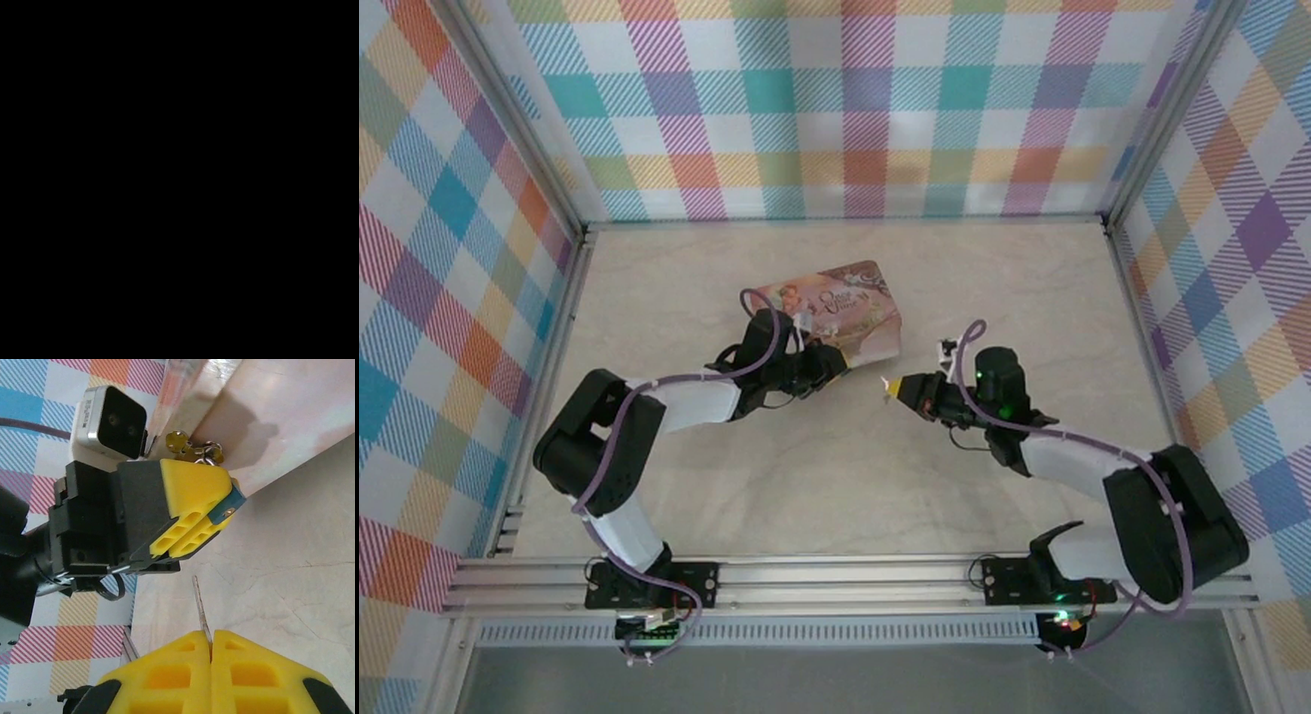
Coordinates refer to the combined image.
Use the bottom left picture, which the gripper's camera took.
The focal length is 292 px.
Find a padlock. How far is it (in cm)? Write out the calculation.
Pixel: (233, 499)
Endpoints: (214, 524), (240, 490)
Apparent size = √((240 - 214)² + (524 - 490)²) = 43 px
Real size ≈ 2.6 cm
Distance from the camera = focal length × real size / apparent size = 292 × 2.6 / 43 = 17.7 cm
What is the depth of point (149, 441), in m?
0.21
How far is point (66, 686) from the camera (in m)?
0.71
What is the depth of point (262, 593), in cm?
26.3
